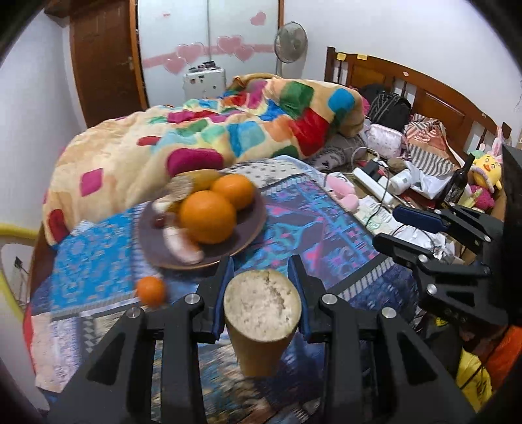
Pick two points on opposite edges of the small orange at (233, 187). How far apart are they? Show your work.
Actual size ~ 5.5 cm
Opposite edges: (221, 177), (251, 202)
Size in pixels = sqrt((251 - 221)**2 + (202 - 177)**2) = 39 px
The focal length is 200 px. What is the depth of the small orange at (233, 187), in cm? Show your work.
Depth = focal length * actual size / size in pixels = 200 * 5.5 / 39 = 28.2 cm
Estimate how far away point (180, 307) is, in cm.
6.8
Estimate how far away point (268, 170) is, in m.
0.366
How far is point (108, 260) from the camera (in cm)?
23.3
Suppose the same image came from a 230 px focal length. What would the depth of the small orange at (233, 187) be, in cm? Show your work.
Depth = focal length * actual size / size in pixels = 230 * 5.5 / 39 = 32.4 cm
